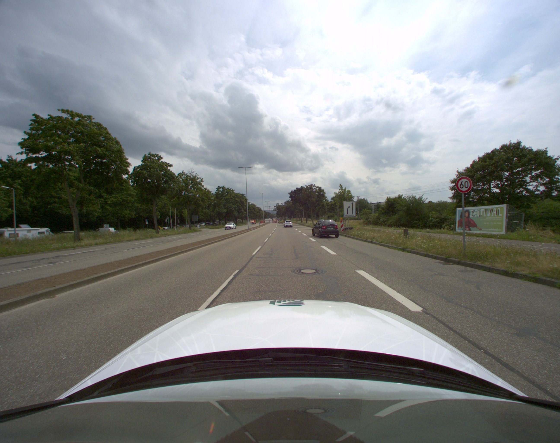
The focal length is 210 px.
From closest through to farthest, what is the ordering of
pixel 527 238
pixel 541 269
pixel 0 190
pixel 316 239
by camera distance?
pixel 541 269
pixel 527 238
pixel 316 239
pixel 0 190

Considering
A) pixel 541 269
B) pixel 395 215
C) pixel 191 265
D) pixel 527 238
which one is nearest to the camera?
pixel 541 269

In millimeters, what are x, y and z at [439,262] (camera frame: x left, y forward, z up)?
(-5717, 7679, -1509)

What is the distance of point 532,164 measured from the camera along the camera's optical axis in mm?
25892

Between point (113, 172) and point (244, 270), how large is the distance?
21746 millimetres

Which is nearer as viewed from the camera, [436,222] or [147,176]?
[147,176]

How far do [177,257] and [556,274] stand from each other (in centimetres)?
1215

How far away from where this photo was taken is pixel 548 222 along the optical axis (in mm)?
23818

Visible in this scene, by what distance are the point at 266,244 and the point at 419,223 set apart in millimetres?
31919

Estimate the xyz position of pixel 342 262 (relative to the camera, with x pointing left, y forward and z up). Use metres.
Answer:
(-2.15, 7.67, -1.54)

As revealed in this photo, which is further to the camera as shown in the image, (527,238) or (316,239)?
(316,239)

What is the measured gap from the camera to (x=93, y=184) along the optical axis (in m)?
21.5

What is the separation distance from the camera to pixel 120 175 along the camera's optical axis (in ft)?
70.4

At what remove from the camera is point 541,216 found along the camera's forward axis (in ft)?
80.4

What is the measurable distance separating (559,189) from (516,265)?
3259 centimetres

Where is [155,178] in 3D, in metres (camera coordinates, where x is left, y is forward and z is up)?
(18.11, 29.50, 5.78)

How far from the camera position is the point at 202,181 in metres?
43.3

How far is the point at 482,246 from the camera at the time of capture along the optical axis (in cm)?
794

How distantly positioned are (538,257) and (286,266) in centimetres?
759

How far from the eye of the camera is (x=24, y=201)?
31963 mm

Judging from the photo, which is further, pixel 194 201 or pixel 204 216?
pixel 204 216

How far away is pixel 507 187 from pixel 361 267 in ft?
104

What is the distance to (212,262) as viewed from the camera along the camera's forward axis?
25.9ft
